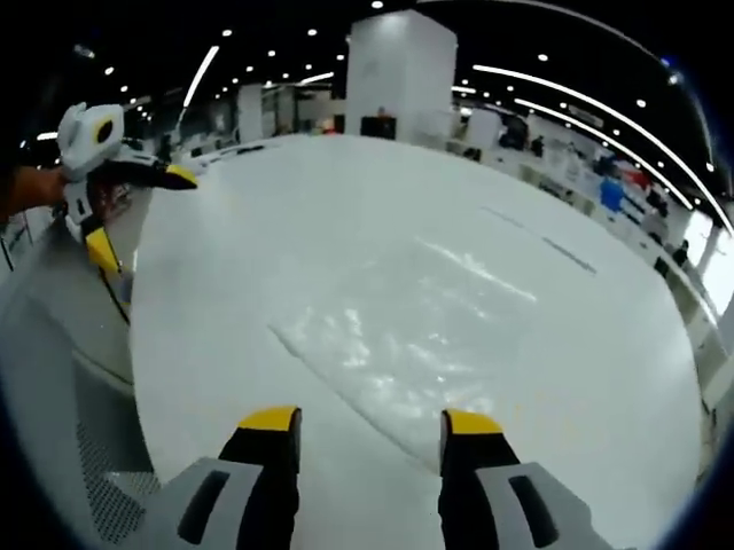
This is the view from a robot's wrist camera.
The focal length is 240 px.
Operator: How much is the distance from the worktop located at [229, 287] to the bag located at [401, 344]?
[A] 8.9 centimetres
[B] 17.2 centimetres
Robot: [B] 17.2 centimetres
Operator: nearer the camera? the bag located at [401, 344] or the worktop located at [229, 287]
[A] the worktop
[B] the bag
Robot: [B] the bag
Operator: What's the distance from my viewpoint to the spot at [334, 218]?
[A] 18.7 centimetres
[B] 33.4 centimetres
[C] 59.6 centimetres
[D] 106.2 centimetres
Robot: [B] 33.4 centimetres
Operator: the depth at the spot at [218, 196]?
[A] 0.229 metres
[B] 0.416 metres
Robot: [B] 0.416 metres
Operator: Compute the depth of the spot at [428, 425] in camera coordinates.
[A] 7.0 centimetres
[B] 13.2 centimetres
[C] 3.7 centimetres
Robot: [B] 13.2 centimetres
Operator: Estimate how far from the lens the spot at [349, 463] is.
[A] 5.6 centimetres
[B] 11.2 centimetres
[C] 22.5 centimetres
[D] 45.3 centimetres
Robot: [B] 11.2 centimetres
